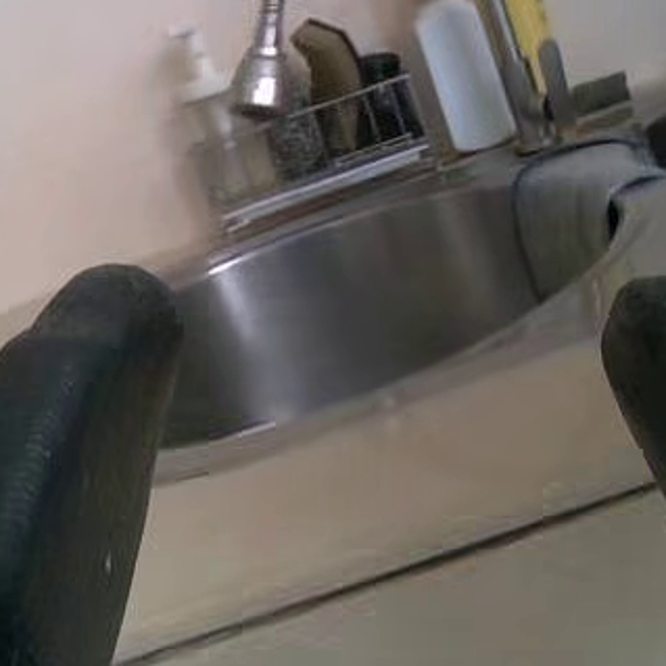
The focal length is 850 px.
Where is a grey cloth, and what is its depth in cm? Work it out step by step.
Position in the image: (566, 195)
Endpoints: (524, 251), (632, 144)
Apparent size = √((632 - 524)² + (251 - 144)²) = 152 px
Real size ≈ 10.6 cm
Distance from the camera = focal length × real size / apparent size = 850 × 10.6 / 152 = 59.3 cm
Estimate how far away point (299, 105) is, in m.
0.713
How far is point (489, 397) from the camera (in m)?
0.298
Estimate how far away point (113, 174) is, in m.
0.787
